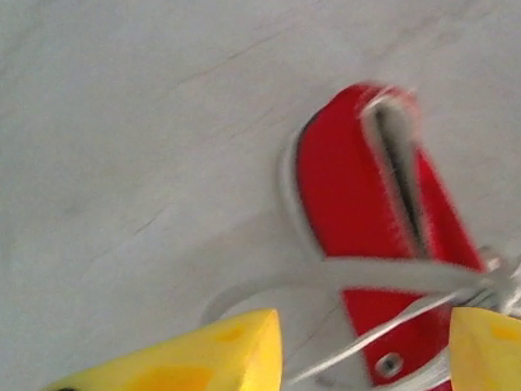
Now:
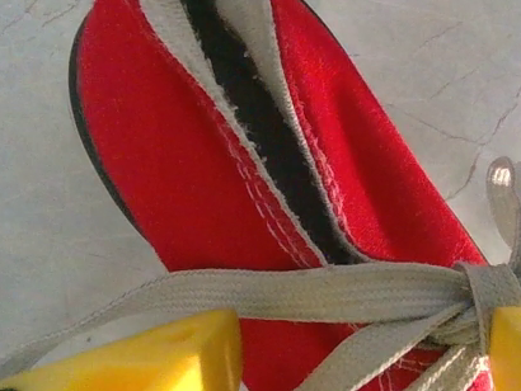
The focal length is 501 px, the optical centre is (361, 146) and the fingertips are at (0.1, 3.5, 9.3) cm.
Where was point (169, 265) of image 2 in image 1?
[327, 253]
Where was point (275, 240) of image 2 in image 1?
[393, 238]
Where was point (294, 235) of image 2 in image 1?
[402, 241]
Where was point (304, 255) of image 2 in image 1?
[406, 248]
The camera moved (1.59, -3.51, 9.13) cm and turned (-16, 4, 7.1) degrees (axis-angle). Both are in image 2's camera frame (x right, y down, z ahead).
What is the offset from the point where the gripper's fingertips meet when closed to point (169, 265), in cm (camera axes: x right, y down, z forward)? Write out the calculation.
Match in image 1: (327, 253)
Lens distortion: small
With the camera's turn undone = (327, 253) rotated by (16, -4, -7.1) degrees = (297, 117)
Parallax in y = 117 - 265 = -148 px
Pixels from centre = 117 - 146 = -29 px
Depth = (focal length * move down - pixels from centre * move ahead) / parallax = (501 * (-3.51) - (-29) * 9.13) / (-148) = (-1758.51 - (-264.77)) / (-148) = -1493.74 / (-148) = 10.1 cm
Right of the camera = (x - centre x) * depth / focal length = (169 - 361) * 10.1 / 501 = -3.9 cm
Down from the camera = (y - centre y) * depth / focal length = (265 - 146) * 10.1 / 501 = 2.4 cm
Offset = (right, down, depth) - fingertips = (-3.9, 2.4, 10.1) - (0.1, 3.5, 9.3) = (-4.0, -1.1, 0.8) cm
If I closed now, would that point be between the fingertips? maybe
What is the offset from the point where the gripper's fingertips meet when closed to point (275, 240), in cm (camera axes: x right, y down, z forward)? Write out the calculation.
Match in image 1: (393, 238)
Lens distortion: small
With the camera's turn undone = (393, 238) rotated by (16, -4, -7.1) degrees = (360, 95)
Parallax in y = 95 - 240 = -145 px
Pixels from centre = 95 - 146 = -51 px
Depth = (focal length * move down - pixels from centre * move ahead) / parallax = (501 * (-3.51) - (-51) * 9.13) / (-145) = (-1758.51 - (-465.63)) / (-145) = -1292.88 / (-145) = 8.9 cm
Right of the camera = (x - centre x) * depth / focal length = (275 - 361) * 8.9 / 501 = -1.5 cm
Down from the camera = (y - centre y) * depth / focal length = (240 - 146) * 8.9 / 501 = 1.7 cm
Offset = (right, down, depth) - fingertips = (-1.5, 1.7, 8.9) - (0.1, 3.5, 9.3) = (-1.6, -1.8, -0.4) cm
If I closed now, would that point be between the fingertips? no
